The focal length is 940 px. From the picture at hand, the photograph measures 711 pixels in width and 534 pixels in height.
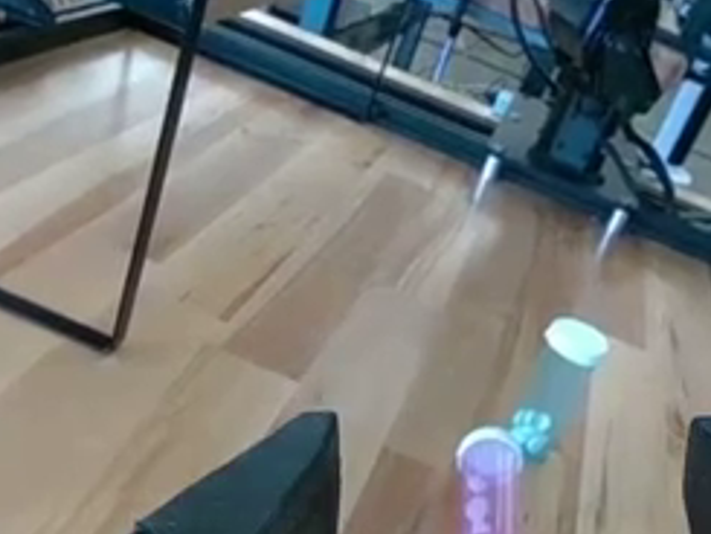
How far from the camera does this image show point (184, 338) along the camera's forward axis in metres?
0.418

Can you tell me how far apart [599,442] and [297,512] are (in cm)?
38.8

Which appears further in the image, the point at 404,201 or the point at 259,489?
the point at 404,201

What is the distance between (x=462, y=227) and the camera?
0.628m

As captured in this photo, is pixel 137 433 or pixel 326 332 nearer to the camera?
pixel 137 433

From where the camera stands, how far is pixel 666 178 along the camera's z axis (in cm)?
74.9

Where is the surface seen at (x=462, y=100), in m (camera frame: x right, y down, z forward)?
(0.098, -0.150, 0.848)

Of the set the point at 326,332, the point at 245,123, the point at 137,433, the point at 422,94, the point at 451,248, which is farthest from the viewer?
the point at 422,94

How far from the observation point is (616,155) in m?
0.737

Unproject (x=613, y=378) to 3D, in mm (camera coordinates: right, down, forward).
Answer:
(143, 62, 509)

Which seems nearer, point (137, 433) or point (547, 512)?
point (137, 433)

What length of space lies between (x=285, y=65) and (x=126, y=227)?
32.0 centimetres

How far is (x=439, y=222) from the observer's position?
62.5 cm

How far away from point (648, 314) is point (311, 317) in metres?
0.252

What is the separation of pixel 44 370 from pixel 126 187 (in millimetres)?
176

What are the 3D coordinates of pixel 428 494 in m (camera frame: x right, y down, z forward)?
(0.030, 0.091, 0.372)

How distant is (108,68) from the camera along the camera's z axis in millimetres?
679

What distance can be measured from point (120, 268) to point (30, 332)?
7.1cm

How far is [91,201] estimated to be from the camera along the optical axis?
1.645 ft

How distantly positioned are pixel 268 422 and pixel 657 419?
0.219m

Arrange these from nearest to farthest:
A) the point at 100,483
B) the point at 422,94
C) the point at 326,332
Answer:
the point at 100,483 < the point at 326,332 < the point at 422,94

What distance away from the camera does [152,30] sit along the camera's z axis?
770 mm

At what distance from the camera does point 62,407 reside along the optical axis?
355 mm
